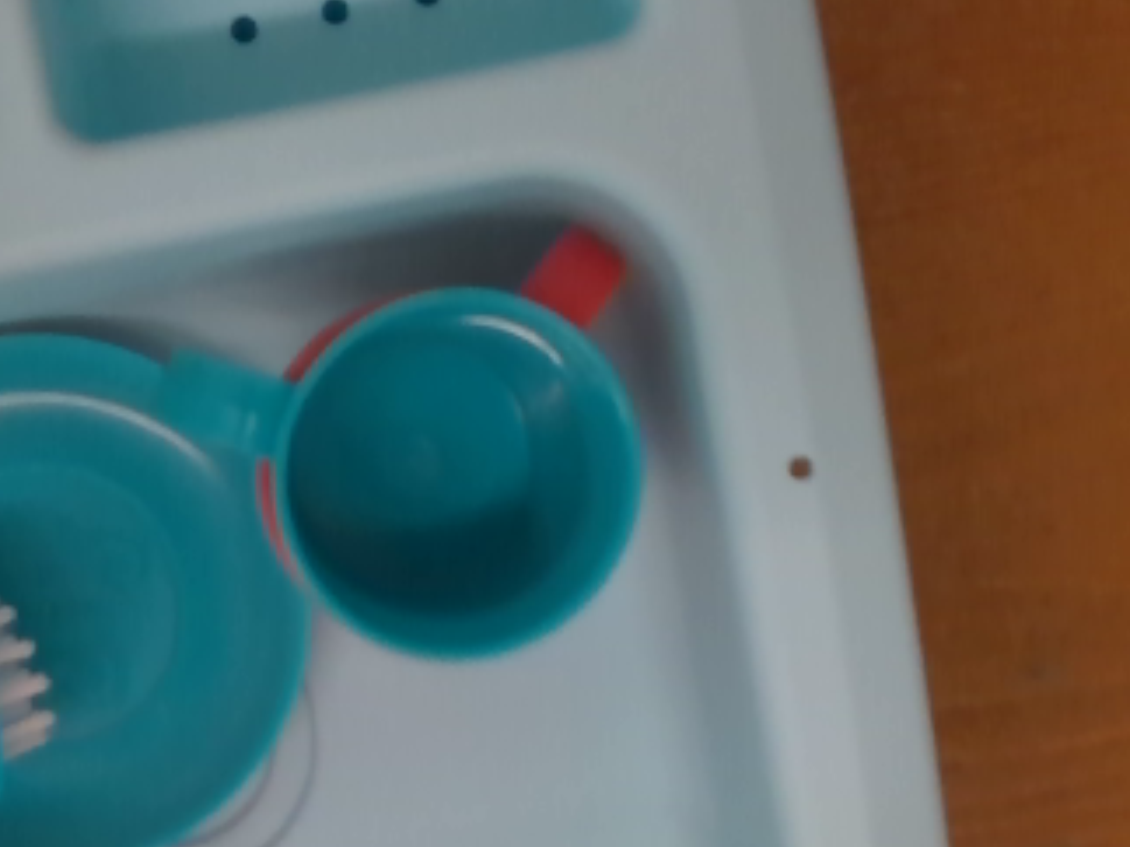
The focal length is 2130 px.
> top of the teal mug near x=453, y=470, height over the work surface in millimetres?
107 millimeters.
